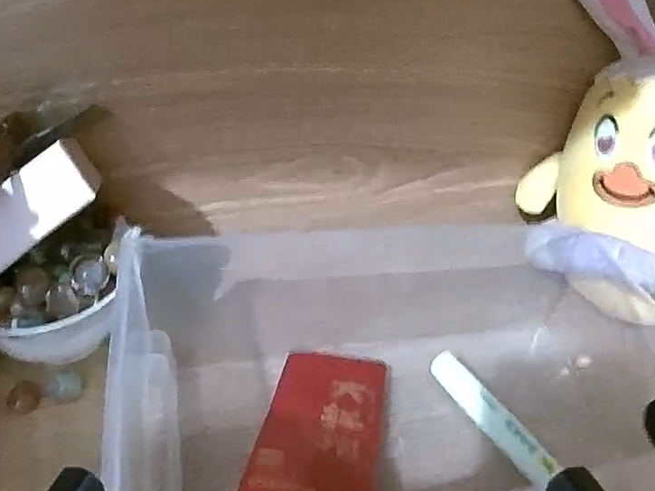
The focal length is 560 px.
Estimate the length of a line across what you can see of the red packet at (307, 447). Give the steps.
True size: about 5.6 cm
Edge pixels: (254, 444), (379, 453)
Size in pixels = sqrt((379 - 254)^2 + (453 - 444)^2) = 125 px
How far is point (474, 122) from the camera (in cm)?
35.9
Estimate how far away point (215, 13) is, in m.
0.27
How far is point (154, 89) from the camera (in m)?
0.28
